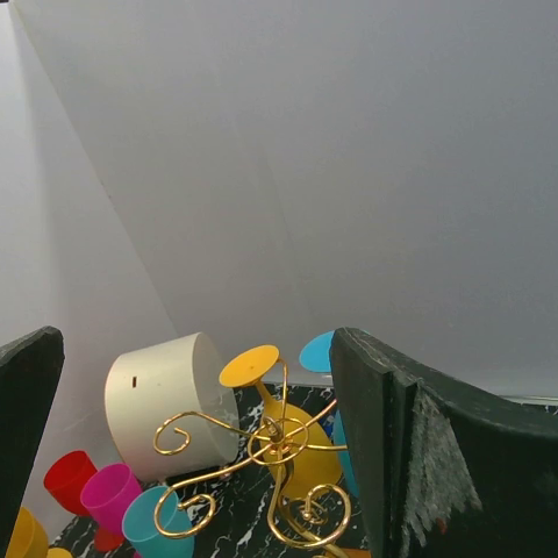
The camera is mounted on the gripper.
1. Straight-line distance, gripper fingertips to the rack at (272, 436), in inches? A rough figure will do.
11 inches
